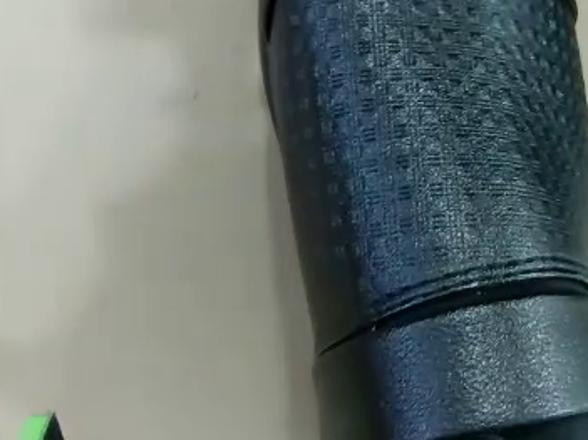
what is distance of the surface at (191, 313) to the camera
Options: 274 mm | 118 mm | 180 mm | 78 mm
180 mm
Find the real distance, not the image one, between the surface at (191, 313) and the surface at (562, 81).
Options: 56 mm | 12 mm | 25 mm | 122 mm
122 mm
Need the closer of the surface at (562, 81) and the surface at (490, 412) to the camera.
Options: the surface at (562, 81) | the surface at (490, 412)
the surface at (490, 412)
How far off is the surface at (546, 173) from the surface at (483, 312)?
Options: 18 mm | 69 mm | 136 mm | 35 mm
35 mm
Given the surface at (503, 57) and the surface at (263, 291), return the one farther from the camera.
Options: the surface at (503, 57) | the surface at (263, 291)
the surface at (263, 291)
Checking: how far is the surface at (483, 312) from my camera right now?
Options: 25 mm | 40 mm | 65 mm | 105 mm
105 mm
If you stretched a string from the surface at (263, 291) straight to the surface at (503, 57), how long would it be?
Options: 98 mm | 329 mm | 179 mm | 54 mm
98 mm
